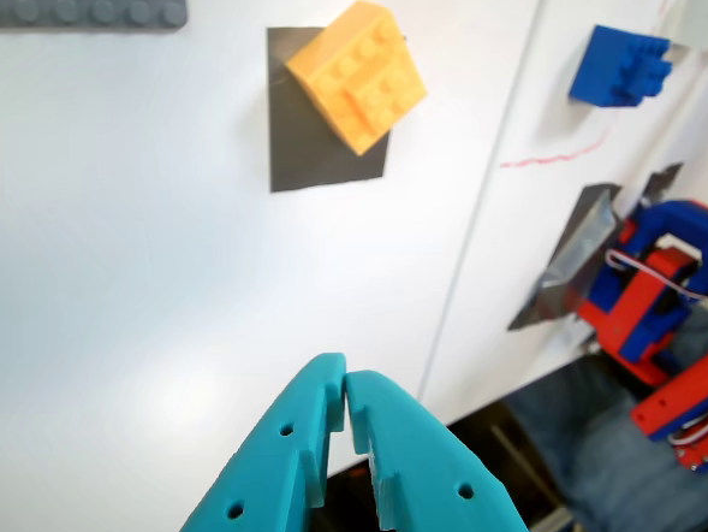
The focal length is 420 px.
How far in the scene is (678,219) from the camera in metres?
0.246

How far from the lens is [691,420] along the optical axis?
0.816ft

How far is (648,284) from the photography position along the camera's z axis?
0.830 ft

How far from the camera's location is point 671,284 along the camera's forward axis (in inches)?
9.48

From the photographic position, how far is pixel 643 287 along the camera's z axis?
0.841 ft

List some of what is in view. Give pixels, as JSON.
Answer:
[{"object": "orange brick", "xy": [356, 76]}]
